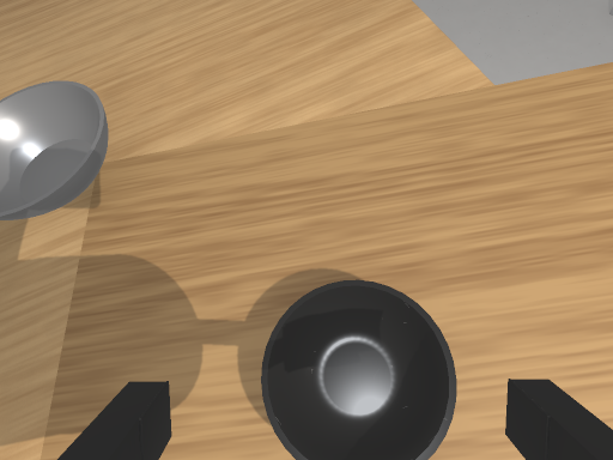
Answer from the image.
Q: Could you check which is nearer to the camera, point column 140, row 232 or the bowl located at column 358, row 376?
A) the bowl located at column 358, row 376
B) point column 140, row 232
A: A
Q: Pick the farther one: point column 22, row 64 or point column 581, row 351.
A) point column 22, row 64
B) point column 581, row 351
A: A
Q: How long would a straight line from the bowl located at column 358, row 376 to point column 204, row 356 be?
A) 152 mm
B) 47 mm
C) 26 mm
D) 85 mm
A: D
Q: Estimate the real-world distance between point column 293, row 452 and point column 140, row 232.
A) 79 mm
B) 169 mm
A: B
